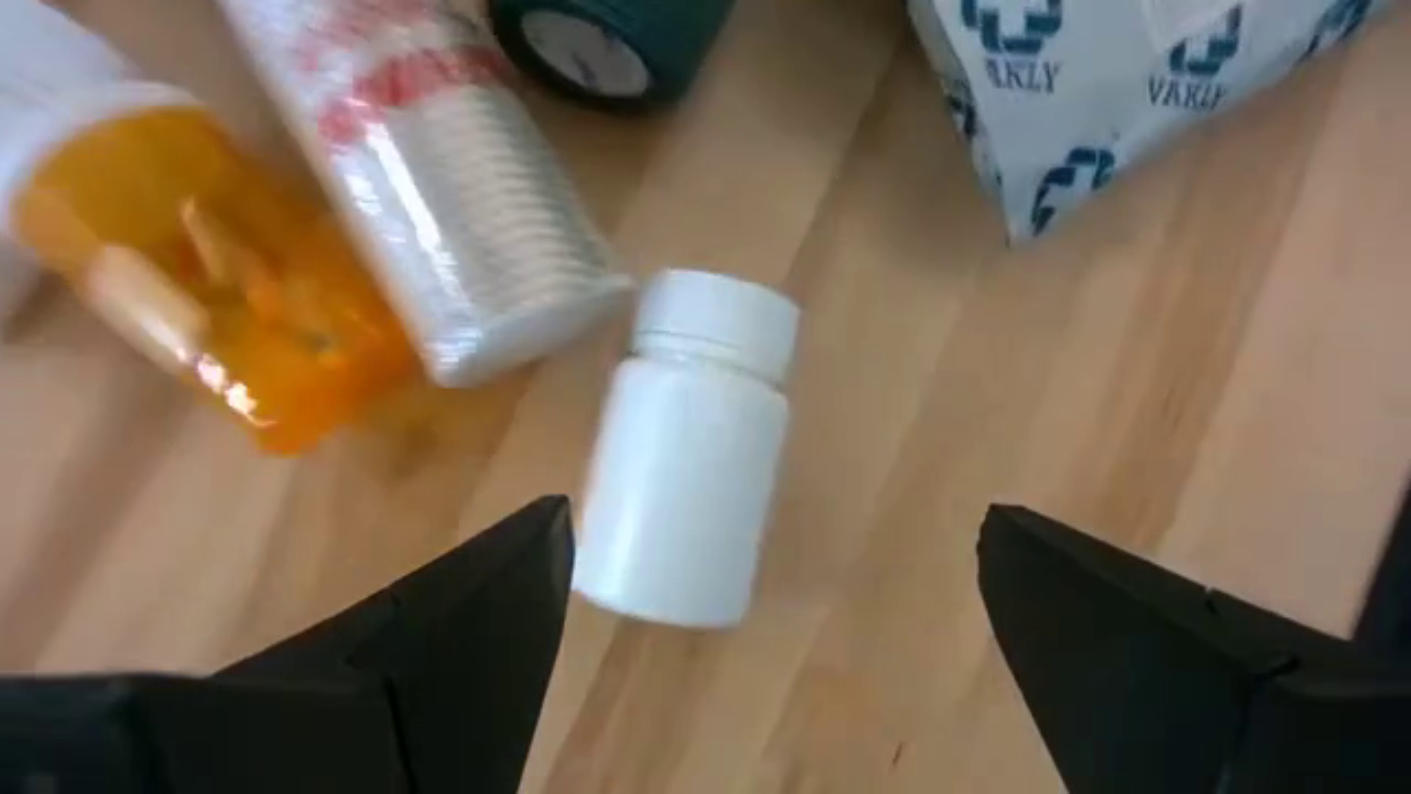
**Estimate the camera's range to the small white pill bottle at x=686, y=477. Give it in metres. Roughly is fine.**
0.15m

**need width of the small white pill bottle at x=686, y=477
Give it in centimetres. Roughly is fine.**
4cm

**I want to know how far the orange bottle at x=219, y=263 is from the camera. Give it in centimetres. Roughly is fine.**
14cm

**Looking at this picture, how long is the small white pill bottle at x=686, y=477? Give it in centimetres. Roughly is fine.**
7cm

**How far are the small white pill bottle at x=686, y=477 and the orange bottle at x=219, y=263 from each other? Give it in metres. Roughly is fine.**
0.10m

